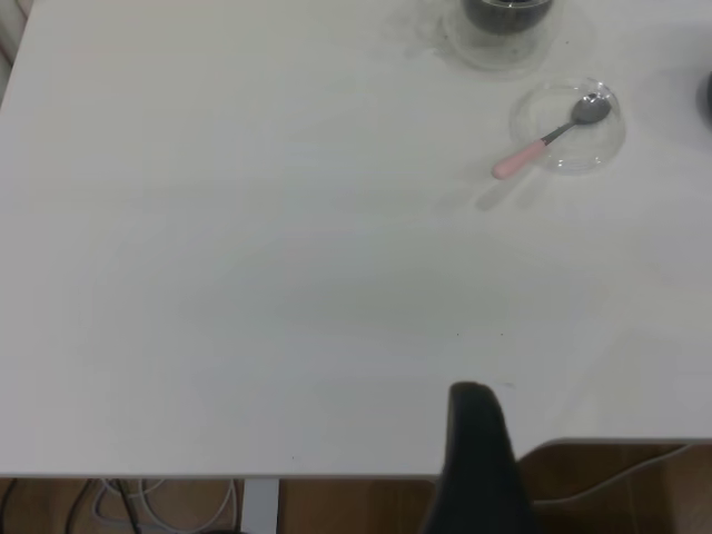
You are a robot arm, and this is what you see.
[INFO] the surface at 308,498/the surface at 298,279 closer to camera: The surface at 298,279.
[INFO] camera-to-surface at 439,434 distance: 455 mm.
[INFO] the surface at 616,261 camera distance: 507 mm.
